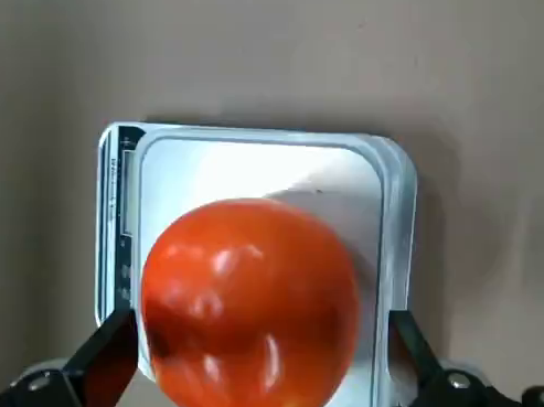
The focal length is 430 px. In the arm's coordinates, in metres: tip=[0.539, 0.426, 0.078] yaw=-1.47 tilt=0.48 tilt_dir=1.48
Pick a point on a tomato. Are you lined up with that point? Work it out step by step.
Tomato: pixel (249, 300)
Going straight down, the gripper lands at: (266, 314)
Gap right in the image ~ 0.005 m (measured parallel to the ground, though from here the point appears left of the landing spot)
Gap up in the image ~ 0.013 m
Image right, in the arm's axes = (cos(yaw), sin(yaw)) = (cos(-1.47), sin(-1.47)) = (0.101, -0.995)
Image up, in the arm's axes = (-sin(yaw), cos(yaw)) = (0.995, 0.101)
Move = gap right * image right + gap up * image up = 0.005 * (0.101, -0.995) + 0.013 * (0.995, 0.101) = (0.013, -0.004) m
Target = tip + move = (0.539, 0.426) + (0.013, -0.004) = (0.552, 0.422) m
Distance to move = sqrt(0.013**2 + (-0.004)**2) = 0.014 m
Lined up (within 0.02 m)? 0.014 < 0.02, so yes
